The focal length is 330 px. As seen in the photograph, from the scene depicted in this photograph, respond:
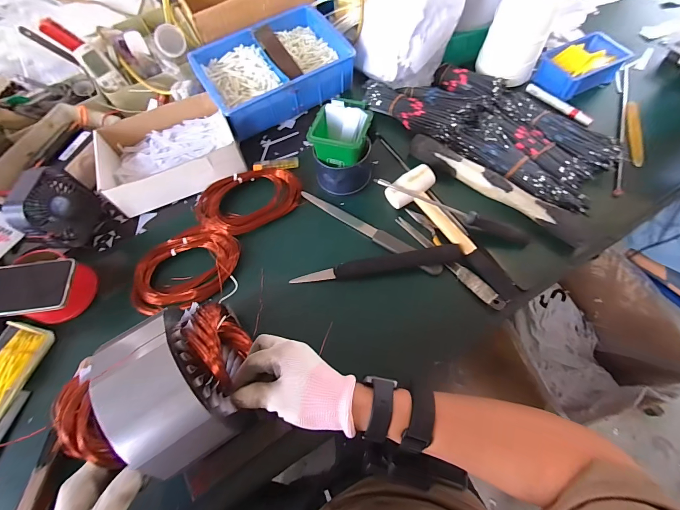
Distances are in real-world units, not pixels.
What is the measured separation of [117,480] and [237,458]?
129 mm

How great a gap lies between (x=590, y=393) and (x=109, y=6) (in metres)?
1.747

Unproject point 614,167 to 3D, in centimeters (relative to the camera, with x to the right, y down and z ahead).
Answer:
(47.7, -15.2, 56.7)

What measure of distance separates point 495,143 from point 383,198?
0.733 feet

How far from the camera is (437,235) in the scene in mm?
535

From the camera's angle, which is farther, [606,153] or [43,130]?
[43,130]

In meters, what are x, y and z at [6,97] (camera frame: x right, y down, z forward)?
(-0.781, -0.370, 0.764)

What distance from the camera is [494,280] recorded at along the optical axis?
48.6 cm

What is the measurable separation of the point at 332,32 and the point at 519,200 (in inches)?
20.79

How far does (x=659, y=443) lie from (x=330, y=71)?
4.831ft

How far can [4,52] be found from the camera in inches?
29.80

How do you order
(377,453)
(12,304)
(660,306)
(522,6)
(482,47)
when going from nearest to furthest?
(377,453) → (12,304) → (522,6) → (482,47) → (660,306)

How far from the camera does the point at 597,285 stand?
915 mm

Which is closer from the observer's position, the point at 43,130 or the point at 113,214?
the point at 113,214

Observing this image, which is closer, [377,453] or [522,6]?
[377,453]

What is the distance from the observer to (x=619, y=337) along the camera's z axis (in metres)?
0.885

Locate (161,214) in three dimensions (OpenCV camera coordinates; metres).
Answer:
(-0.339, -0.076, 0.618)

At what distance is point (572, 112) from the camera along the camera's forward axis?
638 millimetres

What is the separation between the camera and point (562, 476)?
28.5cm

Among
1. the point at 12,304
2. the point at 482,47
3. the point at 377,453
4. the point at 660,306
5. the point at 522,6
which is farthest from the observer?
the point at 660,306

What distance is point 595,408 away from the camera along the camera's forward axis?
2.295 ft

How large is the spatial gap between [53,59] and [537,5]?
1.068 m

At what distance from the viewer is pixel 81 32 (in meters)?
0.785
